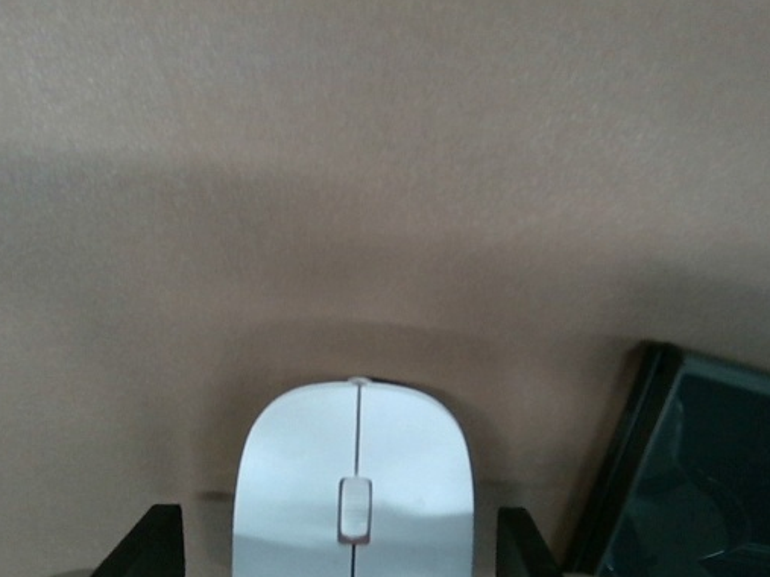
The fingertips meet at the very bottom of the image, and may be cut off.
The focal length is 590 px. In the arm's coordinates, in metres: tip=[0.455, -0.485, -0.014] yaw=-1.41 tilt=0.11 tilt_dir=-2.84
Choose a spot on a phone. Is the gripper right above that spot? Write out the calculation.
Phone: at (738, 506)
Where the gripper would land: (339, 550)
Error right in the picture: about 0.099 m
Error up in the picture: about 0.021 m
Picture right, in the arm's axes = (cos(yaw), sin(yaw)) = (cos(-1.41), sin(-1.41)) = (0.160, -0.987)
Picture up, in the arm's axes = (-sin(yaw), cos(yaw)) = (0.987, 0.160)
Move = error right * picture right + error up * picture up = 0.099 * (0.160, -0.987) + 0.021 * (0.987, 0.160) = (0.037, -0.094) m
Goal = tip + move = (0.455, -0.485) + (0.037, -0.094) = (0.492, -0.579) m
Distance to move = sqrt(0.037^2 + (-0.094)^2) = 0.101 m
Lined up (within 0.02 m)? 0.101 >= 0.02, so no
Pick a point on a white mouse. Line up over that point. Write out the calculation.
White mouse: at (354, 542)
Where the gripper would land: (339, 550)
Error right in the picture: about 0.005 m
Error up in the picture: about 0.021 m
Picture right, in the arm's axes = (cos(yaw), sin(yaw)) = (cos(-1.41), sin(-1.41)) = (0.160, -0.987)
Picture up, in the arm's axes = (-sin(yaw), cos(yaw)) = (0.987, 0.160)
Move = error right * picture right + error up * picture up = 0.005 * (0.160, -0.987) + 0.021 * (0.987, 0.160) = (0.022, -0.002) m
Goal = tip + move = (0.455, -0.485) + (0.022, -0.002) = (0.477, -0.487) m
Distance to move = sqrt(0.022^2 + (-0.002)^2) = 0.022 m
Lined up to begin with (within 0.02 m)? 0.022 >= 0.02, so no
